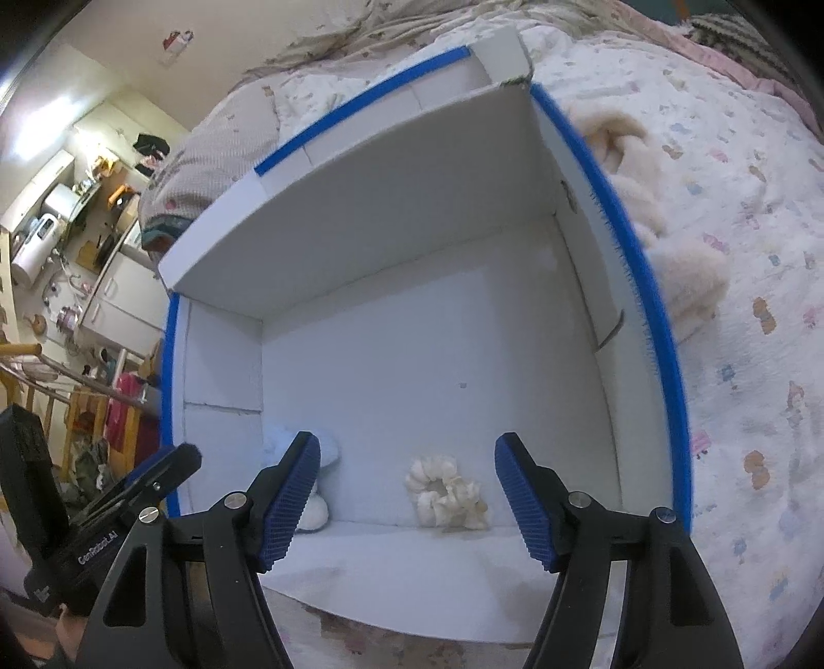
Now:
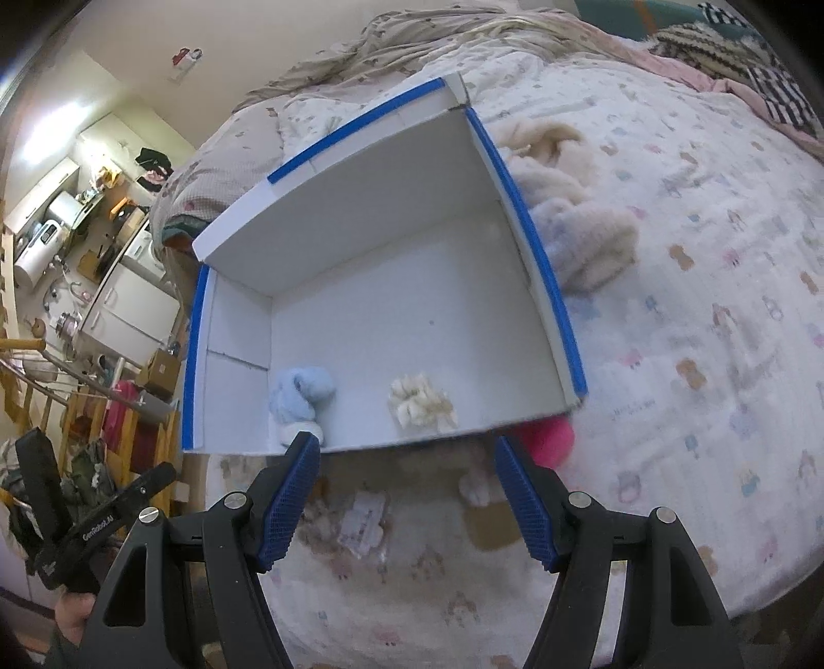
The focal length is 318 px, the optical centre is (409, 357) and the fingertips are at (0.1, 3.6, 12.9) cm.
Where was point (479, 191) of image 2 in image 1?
[532, 200]
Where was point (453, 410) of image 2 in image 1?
[487, 509]
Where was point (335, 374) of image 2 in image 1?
[338, 435]
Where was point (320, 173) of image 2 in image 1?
[317, 167]
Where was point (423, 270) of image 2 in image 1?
[453, 302]
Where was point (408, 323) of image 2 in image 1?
[432, 381]
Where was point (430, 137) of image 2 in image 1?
[471, 121]
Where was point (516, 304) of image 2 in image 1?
[574, 363]
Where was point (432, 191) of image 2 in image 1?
[469, 197]
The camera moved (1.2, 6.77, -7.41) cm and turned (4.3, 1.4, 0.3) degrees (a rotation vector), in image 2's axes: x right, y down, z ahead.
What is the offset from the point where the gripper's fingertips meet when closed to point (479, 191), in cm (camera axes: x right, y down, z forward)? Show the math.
Match in image 1: (532, 200)
Lens distortion: too large to triangulate
Depth by eye ≈ 28.0 cm
Right of the camera ≈ 7.0 cm
Down from the camera ≈ -16.5 cm
From the fingertips = (right, down, depth) - fingertips = (7.0, -16.5, 28.0) - (0.1, 3.6, 12.9) = (6.9, -20.1, 15.1) cm
Between the fingers? no
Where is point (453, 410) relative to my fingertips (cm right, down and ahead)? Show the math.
Match in image 1: (487, 509)
Lens distortion: too large to triangulate
Depth by eye ≈ 25.6 cm
Right of the camera = (x - centre x) × depth / focal length = (453 - 409) × 25.6 / 318 = 3.5 cm
Down from the camera = (y - centre y) × depth / focal length = (410 - 357) × 25.6 / 318 = 4.3 cm
From the fingertips = (right, down, depth) - fingertips = (3.5, 4.3, 25.6) - (0.1, 3.6, 12.9) = (3.4, 0.7, 12.7) cm
Between the fingers? no
